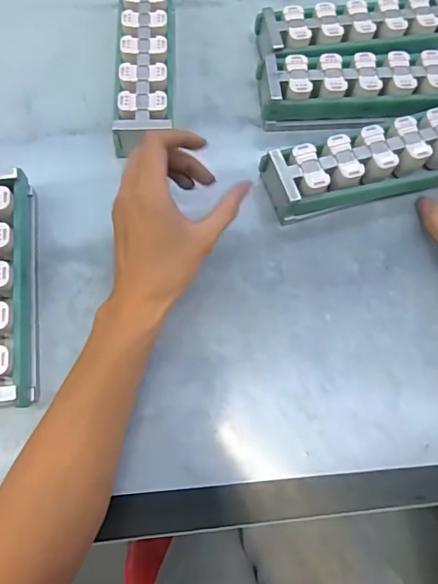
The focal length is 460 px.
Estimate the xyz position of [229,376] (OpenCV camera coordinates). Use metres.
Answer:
(0.008, 0.068, 0.384)

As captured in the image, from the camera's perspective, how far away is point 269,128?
1.471 ft

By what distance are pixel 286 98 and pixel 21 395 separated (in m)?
0.345

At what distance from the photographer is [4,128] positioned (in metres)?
0.433

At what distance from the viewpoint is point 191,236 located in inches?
13.52

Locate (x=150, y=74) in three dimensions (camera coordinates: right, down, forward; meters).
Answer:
(-0.064, -0.204, 0.411)

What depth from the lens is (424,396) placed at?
39.2 centimetres

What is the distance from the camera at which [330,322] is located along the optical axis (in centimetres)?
40.3

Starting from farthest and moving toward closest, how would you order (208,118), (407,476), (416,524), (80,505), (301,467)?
(416,524) → (208,118) → (407,476) → (301,467) → (80,505)

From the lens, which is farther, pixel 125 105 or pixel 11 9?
pixel 11 9

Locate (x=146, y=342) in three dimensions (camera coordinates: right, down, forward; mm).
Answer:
(-54, 37, 343)

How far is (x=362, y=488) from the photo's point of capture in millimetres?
396

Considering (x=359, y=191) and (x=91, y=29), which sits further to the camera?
(x=91, y=29)

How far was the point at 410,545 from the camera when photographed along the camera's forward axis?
1.086 meters

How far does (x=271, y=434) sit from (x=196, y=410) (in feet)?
0.201

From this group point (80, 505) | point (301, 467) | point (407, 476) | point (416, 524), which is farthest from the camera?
point (416, 524)

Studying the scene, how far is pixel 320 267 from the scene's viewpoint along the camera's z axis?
0.417m

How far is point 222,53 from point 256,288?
26.9 cm

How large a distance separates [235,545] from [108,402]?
0.270m

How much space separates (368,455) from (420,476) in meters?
0.062

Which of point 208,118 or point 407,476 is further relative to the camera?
point 208,118

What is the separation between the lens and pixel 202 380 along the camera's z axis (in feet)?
1.250

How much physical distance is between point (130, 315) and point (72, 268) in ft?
0.325
